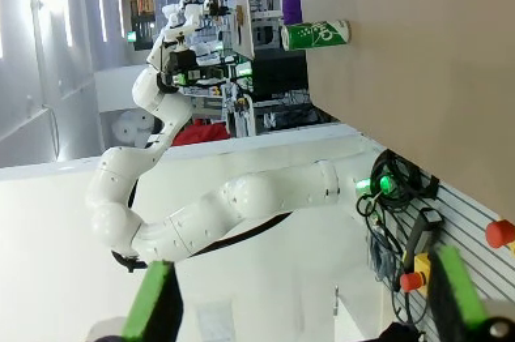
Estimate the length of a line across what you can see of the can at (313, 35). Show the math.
Physical size: about 13.9 cm
Edges: (281, 39), (349, 31)
Size in the image = sqrt((349 - 281)^2 + (39 - 31)^2) = 68 px
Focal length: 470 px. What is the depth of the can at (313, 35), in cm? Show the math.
Distance from the camera = focal length * physical size / size in the image = 470 * 13.9 / 68 = 96.1 cm
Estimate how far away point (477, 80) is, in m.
0.544
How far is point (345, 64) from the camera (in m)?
1.002
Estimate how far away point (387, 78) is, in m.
0.804
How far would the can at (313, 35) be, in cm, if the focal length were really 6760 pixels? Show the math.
Distance from the camera = focal length * physical size / size in the image = 6760 * 13.9 / 68 = 1381.8 cm
